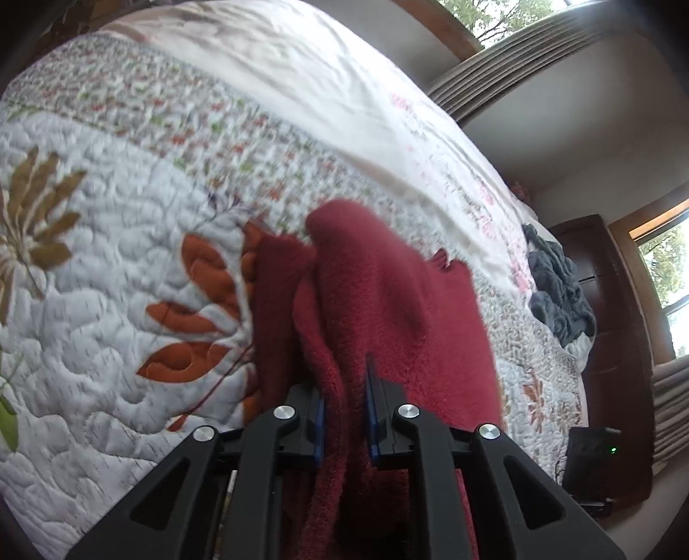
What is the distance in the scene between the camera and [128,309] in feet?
0.298

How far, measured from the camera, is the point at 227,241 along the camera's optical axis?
0.149m

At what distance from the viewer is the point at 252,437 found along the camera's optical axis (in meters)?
0.063

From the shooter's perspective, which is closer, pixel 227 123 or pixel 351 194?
pixel 227 123

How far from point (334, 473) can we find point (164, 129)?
0.235 m

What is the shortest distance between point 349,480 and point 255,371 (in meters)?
0.077

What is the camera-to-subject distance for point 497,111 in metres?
1.088

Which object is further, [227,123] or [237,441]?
[227,123]

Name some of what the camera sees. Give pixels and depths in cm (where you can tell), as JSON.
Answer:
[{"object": "crumpled grey cloth", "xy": [558, 287], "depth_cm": 76.4}, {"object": "dark wooden cabinet", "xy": [612, 328]}]

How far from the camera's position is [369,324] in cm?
11.5

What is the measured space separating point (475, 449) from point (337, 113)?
439 millimetres

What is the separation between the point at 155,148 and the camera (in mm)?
127

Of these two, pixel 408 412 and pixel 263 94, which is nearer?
pixel 408 412

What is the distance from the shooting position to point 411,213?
0.345 m

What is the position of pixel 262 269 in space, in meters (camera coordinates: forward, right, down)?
(0.156, -0.051, -0.015)

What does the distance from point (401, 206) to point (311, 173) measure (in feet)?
0.481

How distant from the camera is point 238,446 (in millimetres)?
66

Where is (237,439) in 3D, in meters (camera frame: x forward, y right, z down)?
(0.070, -0.034, 0.046)
